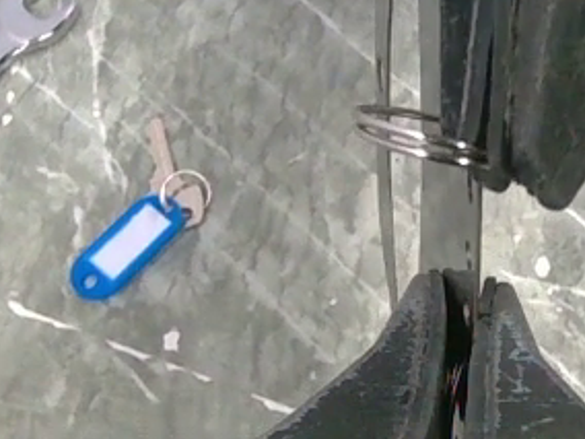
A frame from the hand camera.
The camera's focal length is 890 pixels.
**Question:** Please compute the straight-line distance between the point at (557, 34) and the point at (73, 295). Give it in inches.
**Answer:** The distance from the point at (557, 34) to the point at (73, 295) is 12.0 inches.

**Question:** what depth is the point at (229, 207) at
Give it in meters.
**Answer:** The point at (229, 207) has a depth from the camera of 0.369 meters.

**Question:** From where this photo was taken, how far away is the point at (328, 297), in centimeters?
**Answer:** The estimated depth of the point at (328, 297) from the camera is 34.8 centimeters.

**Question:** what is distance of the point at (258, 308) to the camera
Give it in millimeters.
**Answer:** From where the picture was taken, the point at (258, 308) is about 350 millimeters away.

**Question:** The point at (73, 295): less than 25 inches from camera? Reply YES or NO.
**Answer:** YES.

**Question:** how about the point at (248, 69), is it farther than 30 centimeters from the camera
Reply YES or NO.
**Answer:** YES.

